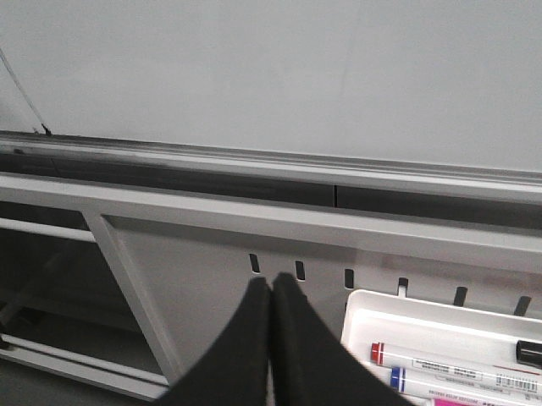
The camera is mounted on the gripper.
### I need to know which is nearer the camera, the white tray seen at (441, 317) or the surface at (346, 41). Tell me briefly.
The surface at (346, 41) is closest.

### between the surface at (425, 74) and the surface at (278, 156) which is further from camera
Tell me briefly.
The surface at (278, 156) is farther.

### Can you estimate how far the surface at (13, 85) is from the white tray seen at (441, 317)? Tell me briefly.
Just about 37.1 cm.

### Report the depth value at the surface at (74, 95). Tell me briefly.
The surface at (74, 95) sits about 29.0 cm away.

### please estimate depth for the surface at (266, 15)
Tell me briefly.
I'd estimate 22.3 cm.

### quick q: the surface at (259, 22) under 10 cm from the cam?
No.

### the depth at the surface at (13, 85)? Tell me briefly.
Looks like 29.9 cm.

